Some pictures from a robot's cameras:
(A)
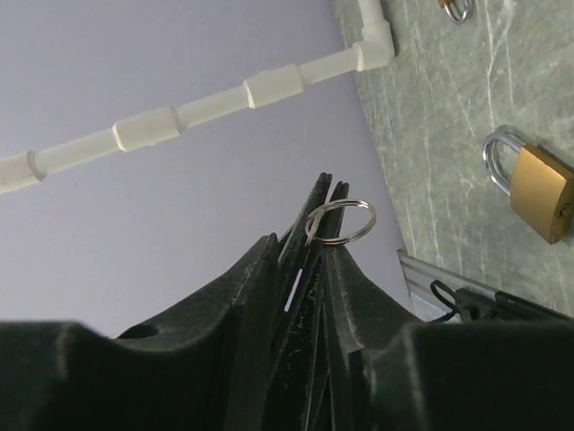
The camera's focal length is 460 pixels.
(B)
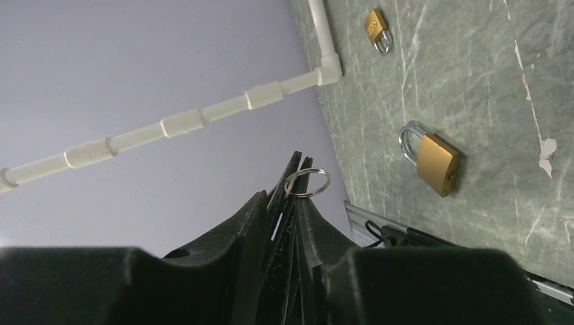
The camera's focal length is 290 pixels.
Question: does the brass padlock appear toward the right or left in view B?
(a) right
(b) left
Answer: a

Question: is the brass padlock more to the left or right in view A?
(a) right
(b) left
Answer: a

